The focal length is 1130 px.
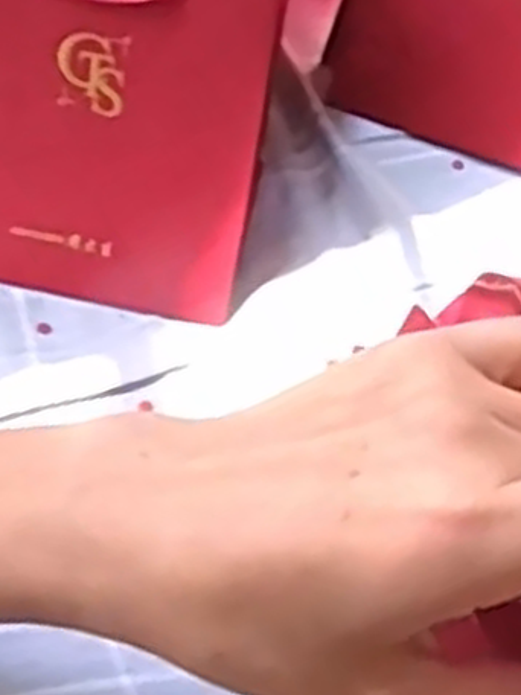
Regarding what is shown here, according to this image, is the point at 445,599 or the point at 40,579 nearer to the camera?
the point at 445,599

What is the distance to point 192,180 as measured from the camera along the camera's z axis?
437 mm

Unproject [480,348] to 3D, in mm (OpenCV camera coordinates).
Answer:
(48, 0, 244)

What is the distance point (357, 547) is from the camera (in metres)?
0.208

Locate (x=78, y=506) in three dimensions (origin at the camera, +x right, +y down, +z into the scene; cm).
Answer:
(-3.8, 3.3, 24.2)

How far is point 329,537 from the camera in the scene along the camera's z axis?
0.211 metres

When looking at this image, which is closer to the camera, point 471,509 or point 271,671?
point 471,509

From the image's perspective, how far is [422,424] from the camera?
8.62 inches

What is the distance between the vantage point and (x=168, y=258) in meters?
0.444

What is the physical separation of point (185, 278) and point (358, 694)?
246mm

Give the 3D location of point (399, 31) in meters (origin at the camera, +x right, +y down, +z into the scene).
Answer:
(0.064, -0.146, 0.509)

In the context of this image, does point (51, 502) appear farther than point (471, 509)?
Yes

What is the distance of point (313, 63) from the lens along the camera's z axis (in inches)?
21.28

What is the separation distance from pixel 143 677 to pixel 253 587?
159 millimetres

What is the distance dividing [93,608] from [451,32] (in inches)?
13.74

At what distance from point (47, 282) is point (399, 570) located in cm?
28.2

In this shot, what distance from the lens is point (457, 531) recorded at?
0.199 metres

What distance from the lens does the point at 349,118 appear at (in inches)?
20.20

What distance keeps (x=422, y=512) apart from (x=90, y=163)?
0.923ft

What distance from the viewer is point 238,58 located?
426mm

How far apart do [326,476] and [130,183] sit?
0.249 m
